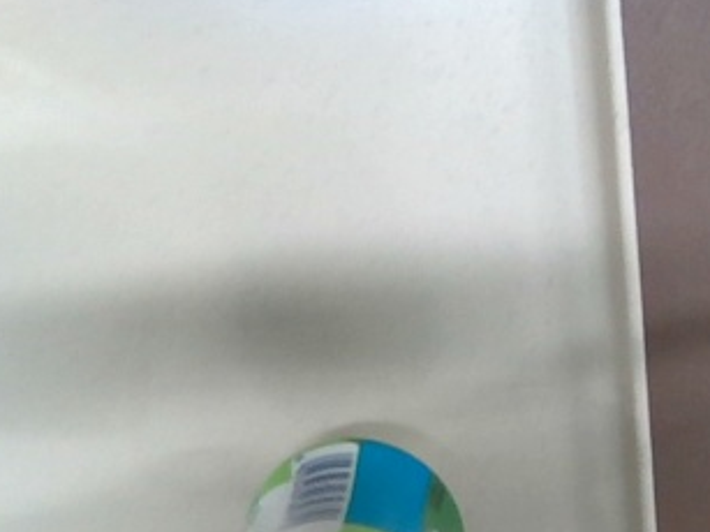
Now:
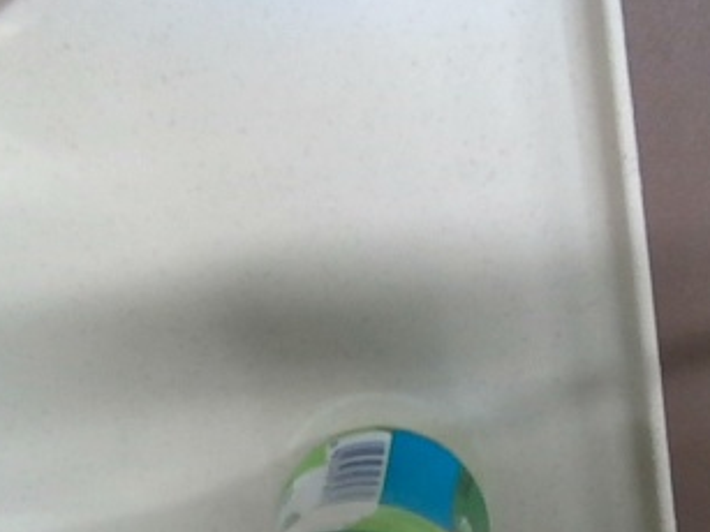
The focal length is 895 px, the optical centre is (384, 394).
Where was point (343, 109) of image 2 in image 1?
[361, 64]
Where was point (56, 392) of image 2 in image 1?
[85, 319]
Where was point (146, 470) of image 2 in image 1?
[166, 396]
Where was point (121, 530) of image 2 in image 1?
[140, 452]
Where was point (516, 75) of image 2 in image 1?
[521, 37]
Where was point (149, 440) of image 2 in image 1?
[169, 367]
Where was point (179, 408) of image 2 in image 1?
[199, 338]
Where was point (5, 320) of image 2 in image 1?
[40, 251]
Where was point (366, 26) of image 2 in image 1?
out of view
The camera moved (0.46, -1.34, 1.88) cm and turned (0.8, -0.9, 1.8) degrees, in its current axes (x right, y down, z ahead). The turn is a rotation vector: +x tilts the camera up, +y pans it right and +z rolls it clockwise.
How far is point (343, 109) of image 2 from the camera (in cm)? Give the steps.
In image 1: (361, 64)
Lens distortion: small
Without the rotation = (361, 64) rotated by (-0.8, 0.9, -1.8) degrees = (365, 79)
Shift in y = 79 − 109 = -30 px
Pixels from centre = 79 − 394 = -315 px
Depth = (focal length × move down − pixels from centre × move ahead) ÷ shift = (895 × (-1.34) − (-315) × 1.88) ÷ (-30) = (-1199.3 − (-592.2)) ÷ (-30) = -607.1 ÷ (-30) = 20.2 cm
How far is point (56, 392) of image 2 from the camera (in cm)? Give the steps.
In image 1: (85, 319)
Lens distortion: small
Without the rotation = (85, 319) rotated by (-0.8, 0.9, -1.8) degrees = (99, 341)
Shift in y = 341 − 392 = -51 px
Pixels from centre = 341 − 394 = -53 px
Depth = (focal length × move down − pixels from centre × move ahead) ÷ shift = (895 × (-1.34) − (-53) × 1.88) ÷ (-51) = (-1199.3 − (-99.64)) ÷ (-51) = -1099.66 ÷ (-51) = 21.6 cm
